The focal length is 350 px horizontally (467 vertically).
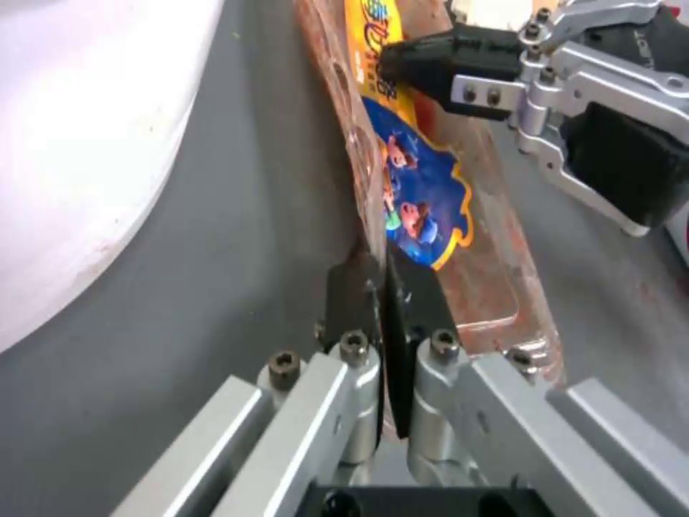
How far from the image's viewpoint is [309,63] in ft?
0.670

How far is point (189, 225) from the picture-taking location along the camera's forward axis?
0.135 metres

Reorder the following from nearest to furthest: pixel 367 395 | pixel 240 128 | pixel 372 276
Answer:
1. pixel 367 395
2. pixel 372 276
3. pixel 240 128

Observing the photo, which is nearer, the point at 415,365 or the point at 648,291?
the point at 415,365

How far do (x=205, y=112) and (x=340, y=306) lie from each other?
100 millimetres

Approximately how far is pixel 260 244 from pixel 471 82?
11.4cm

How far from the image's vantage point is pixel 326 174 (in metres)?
0.177

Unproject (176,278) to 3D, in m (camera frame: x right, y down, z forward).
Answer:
(-0.061, 0.005, 0.125)

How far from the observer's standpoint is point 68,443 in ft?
0.315

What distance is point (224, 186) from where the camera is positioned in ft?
0.487

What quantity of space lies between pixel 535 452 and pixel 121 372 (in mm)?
114

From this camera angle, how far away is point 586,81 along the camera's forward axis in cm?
13.9

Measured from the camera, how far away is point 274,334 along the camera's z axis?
13.4 centimetres

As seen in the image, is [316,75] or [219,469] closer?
[219,469]

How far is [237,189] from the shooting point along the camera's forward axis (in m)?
0.151

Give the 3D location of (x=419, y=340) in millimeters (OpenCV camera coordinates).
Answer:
(21, 17, 98)

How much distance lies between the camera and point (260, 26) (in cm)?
19.6

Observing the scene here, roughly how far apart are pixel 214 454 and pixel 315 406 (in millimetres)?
21

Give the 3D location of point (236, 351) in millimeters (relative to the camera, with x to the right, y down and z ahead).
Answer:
(-39, 25, 125)

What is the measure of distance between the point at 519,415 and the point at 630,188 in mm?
119

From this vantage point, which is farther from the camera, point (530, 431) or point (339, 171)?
point (339, 171)

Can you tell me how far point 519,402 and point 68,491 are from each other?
0.116 metres

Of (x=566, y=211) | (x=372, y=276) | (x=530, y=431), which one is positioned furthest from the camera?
(x=566, y=211)
